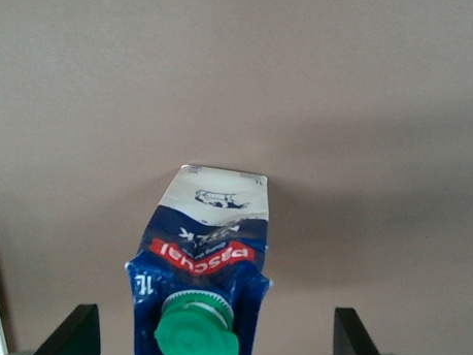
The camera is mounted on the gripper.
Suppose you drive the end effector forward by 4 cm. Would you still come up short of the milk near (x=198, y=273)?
no

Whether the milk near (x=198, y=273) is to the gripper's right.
no

